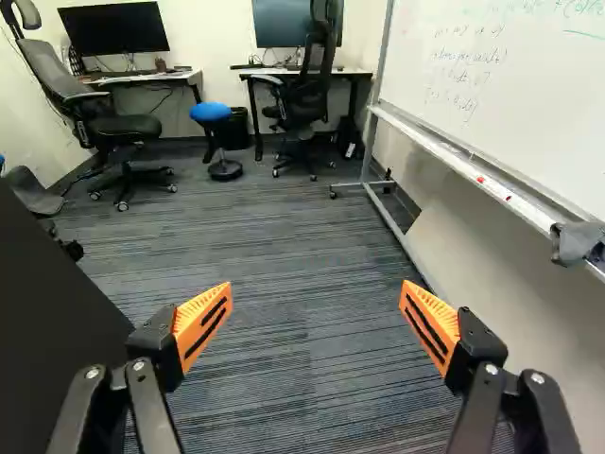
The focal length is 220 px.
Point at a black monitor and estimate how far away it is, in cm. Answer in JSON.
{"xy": [123, 27], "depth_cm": 185.5}
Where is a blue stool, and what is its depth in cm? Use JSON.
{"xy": [213, 115], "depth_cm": 169.6}
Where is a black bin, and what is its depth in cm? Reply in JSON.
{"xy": [233, 130], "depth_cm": 249.8}
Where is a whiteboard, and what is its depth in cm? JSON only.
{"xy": [503, 76], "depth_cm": 64.3}
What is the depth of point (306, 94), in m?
1.744
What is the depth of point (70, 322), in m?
0.644
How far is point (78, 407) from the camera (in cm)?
8.5
